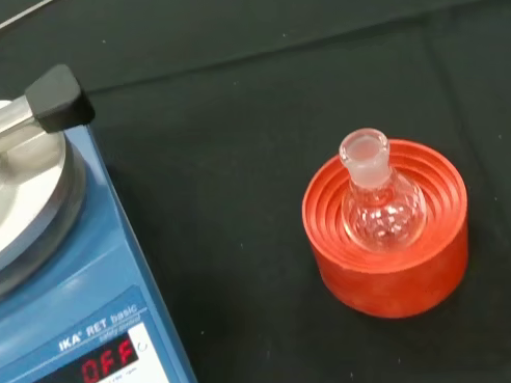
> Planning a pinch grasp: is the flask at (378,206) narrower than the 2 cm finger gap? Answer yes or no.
no
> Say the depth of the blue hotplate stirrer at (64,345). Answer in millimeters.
332 mm
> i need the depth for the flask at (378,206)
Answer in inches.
13.7 in
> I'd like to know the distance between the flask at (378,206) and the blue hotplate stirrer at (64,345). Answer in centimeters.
18.0 cm
